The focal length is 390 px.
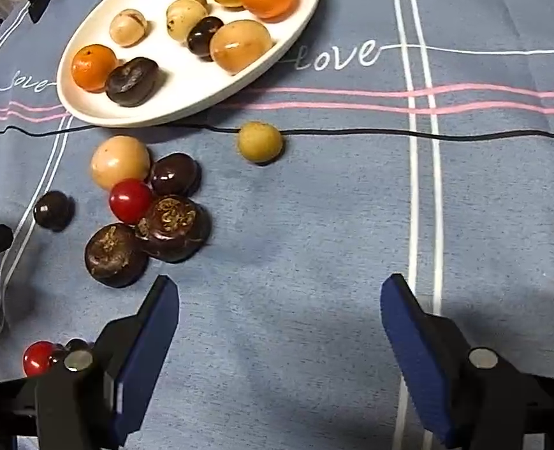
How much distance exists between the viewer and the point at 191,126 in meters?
0.28

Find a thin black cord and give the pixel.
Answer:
(479, 137)

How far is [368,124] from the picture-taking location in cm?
23.0

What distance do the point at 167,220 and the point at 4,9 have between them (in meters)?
1.30

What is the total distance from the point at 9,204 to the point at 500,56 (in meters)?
0.43

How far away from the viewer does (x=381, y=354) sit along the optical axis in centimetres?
17.9

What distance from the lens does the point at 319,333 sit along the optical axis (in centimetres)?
19.2

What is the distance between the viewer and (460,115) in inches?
8.25

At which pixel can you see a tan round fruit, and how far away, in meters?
[120,162], 0.253 meters

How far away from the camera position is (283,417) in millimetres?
180

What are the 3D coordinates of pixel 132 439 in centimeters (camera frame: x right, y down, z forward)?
(-8.3, 12.8, 19.4)

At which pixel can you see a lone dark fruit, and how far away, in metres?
(53,210), 0.269 metres

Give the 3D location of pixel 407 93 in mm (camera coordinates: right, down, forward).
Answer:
(83, -82, 230)

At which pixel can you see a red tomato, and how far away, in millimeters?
(129,200), 238 millimeters

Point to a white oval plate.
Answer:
(287, 21)

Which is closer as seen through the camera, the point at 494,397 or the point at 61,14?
the point at 494,397

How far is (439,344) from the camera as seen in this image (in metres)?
0.08

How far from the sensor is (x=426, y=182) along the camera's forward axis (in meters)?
0.20

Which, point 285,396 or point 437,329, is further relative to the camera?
point 285,396

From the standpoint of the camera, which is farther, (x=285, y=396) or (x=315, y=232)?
(x=315, y=232)

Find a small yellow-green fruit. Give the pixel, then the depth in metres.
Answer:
(260, 141), 0.233 metres

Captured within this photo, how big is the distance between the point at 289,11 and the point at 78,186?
22.7cm

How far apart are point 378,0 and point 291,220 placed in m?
0.20
